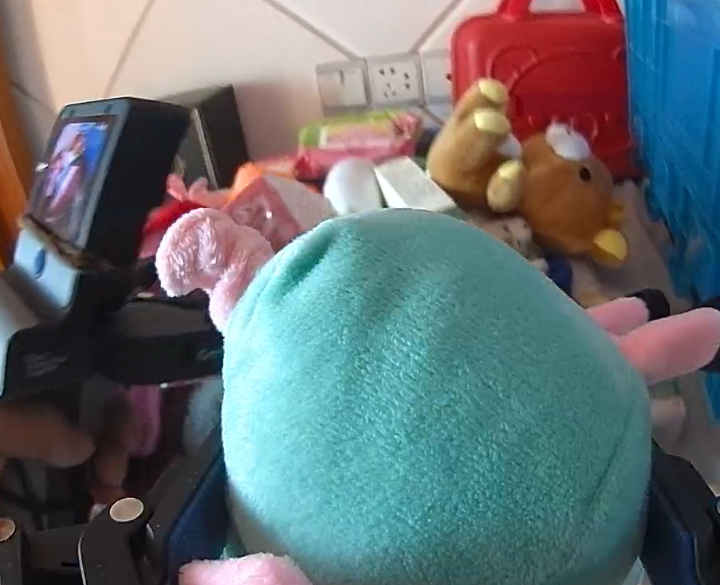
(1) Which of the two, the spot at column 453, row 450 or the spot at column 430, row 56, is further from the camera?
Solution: spot at column 430, row 56
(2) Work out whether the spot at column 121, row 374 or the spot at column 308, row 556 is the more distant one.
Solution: spot at column 121, row 374
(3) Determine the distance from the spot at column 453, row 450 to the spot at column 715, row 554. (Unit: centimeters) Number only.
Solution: 5.1
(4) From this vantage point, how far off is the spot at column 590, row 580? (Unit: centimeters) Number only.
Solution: 7.0
